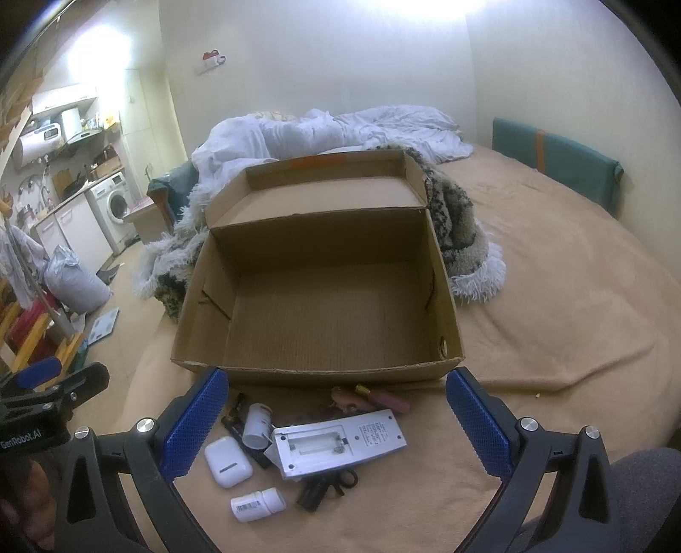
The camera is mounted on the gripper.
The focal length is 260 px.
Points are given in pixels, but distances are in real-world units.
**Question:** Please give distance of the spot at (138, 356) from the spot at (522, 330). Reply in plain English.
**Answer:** The spot at (138, 356) and the spot at (522, 330) are 55.9 inches apart.

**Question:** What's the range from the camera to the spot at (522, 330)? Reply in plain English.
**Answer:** From where the picture was taken, the spot at (522, 330) is about 11.9 inches away.

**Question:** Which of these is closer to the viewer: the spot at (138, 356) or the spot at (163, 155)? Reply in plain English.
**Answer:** Of the spot at (163, 155) and the spot at (138, 356), the one nearer the lens is the spot at (138, 356).

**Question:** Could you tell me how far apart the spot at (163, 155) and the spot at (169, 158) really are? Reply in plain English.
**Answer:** distance from the spot at (163, 155) to the spot at (169, 158) is roughly 4.1 inches

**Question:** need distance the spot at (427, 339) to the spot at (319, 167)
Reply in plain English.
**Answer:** The spot at (427, 339) and the spot at (319, 167) are 13.3 inches apart.

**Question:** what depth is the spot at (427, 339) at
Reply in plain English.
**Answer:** The spot at (427, 339) appears at a camera distance of 12.2 inches.

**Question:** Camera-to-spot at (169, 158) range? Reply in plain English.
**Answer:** The scene depth at the spot at (169, 158) is 104.6 inches.

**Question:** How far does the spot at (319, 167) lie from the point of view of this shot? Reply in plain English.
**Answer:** Along the camera's viewing axis, the spot at (319, 167) is 16.8 inches out.

